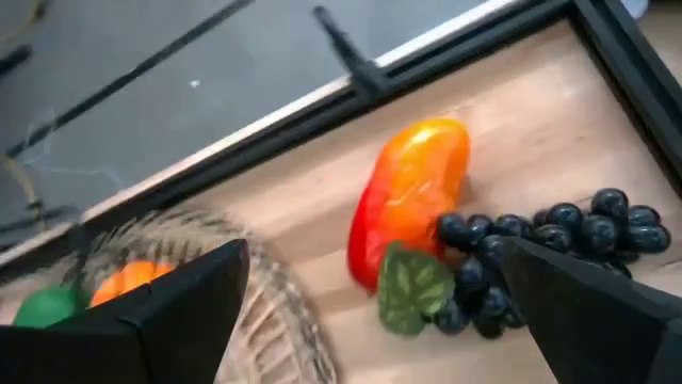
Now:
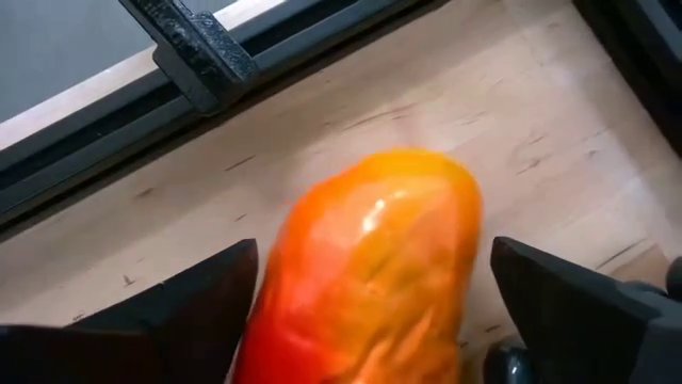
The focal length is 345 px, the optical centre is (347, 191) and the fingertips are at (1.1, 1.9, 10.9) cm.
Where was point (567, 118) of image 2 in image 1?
[567, 117]
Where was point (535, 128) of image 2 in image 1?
[545, 122]
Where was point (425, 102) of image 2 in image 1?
[478, 105]
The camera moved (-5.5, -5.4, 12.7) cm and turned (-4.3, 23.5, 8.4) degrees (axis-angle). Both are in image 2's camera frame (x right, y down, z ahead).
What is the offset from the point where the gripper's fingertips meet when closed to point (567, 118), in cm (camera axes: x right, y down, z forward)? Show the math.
In image 1: (567, 117)
Lens distortion: small
With the camera's turn undone = (567, 117) rotated by (4.3, -23.5, -8.4) degrees = (392, 84)
Parallax in x = 392 - 567 = -175 px
Pixels from centre = 392 - 347 = 45 px
Depth = (focal length · move right - pixels from centre · move ahead) / parallax = (345 · (-5.5) - 45 · 12.7) / (-175) = (-1897.5 - 571.5) / (-175) = -2469 / (-175) = 14.1 cm
Right of the camera = (x - centre x) · depth / focal length = (567 - 347) · 14.1 / 345 = 9.0 cm
Down from the camera = (y - centre y) · depth / focal length = (118 - 191) · 14.1 / 345 = -3.0 cm
From the fingertips = (right, down, depth) - fingertips = (9.0, -3.0, 14.1) - (1.1, 1.9, 10.9) = (7.9, -4.9, 3.2) cm
Between the fingers? no
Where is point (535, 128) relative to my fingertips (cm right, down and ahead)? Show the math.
In image 1: (545, 122)
Lens distortion: small
With the camera's turn undone = (545, 122) rotated by (4.3, -23.5, -8.4) degrees = (376, 89)
Parallax in x = 376 - 535 = -159 px
Pixels from centre = 376 - 347 = 29 px
Depth = (focal length · move right - pixels from centre · move ahead) / parallax = (345 · (-5.5) - 29 · 12.7) / (-159) = (-1897.5 - 368.3) / (-159) = -2265.8 / (-159) = 14.3 cm
Right of the camera = (x - centre x) · depth / focal length = (535 - 347) · 14.3 / 345 = 7.8 cm
Down from the camera = (y - centre y) · depth / focal length = (128 - 191) · 14.3 / 345 = -2.6 cm
From the fingertips = (right, down, depth) - fingertips = (7.8, -2.6, 14.3) - (1.1, 1.9, 10.9) = (6.7, -4.5, 3.4) cm
Between the fingers? no
